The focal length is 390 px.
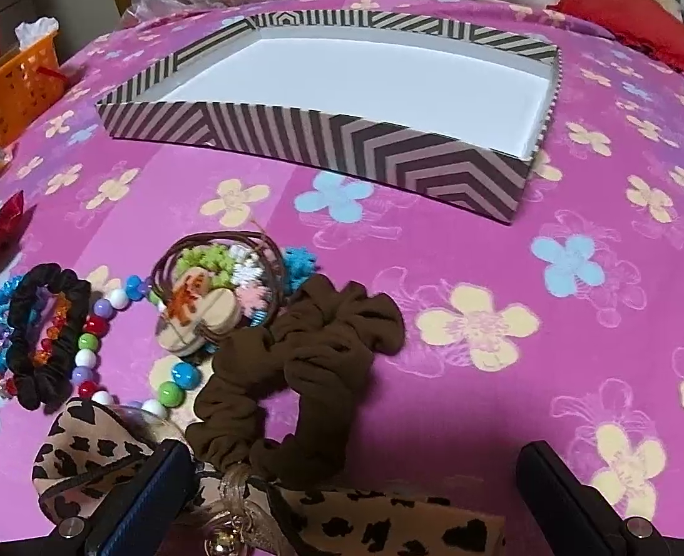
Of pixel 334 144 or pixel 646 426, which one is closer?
pixel 646 426

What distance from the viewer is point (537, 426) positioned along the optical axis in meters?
0.110

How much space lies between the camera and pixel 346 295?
0.439 feet

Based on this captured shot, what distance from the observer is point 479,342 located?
0.132 m

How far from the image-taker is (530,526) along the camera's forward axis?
0.090 metres

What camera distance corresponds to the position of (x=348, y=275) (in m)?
0.156

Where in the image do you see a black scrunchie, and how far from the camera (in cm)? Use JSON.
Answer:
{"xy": [48, 328], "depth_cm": 14.7}

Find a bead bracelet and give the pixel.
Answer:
(94,341)

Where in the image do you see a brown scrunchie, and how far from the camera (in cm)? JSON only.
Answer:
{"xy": [300, 360], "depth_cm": 11.3}

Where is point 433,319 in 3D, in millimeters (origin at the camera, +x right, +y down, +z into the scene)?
(34, 15, 140)

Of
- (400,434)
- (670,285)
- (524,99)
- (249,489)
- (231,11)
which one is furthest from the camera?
(231,11)

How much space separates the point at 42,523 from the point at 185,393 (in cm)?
9.0

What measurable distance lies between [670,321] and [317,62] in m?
0.325

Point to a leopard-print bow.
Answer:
(382, 541)

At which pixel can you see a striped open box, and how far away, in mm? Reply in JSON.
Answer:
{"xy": [319, 138], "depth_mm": 184}

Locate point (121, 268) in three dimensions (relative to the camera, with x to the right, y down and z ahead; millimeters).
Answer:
(-113, -8, 176)

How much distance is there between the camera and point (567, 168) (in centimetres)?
19.5

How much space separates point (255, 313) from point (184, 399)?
4.2 centimetres

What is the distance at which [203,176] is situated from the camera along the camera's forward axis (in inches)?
8.49

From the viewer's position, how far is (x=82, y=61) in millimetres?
535

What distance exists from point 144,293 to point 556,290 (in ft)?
0.581

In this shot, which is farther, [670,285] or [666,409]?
[670,285]
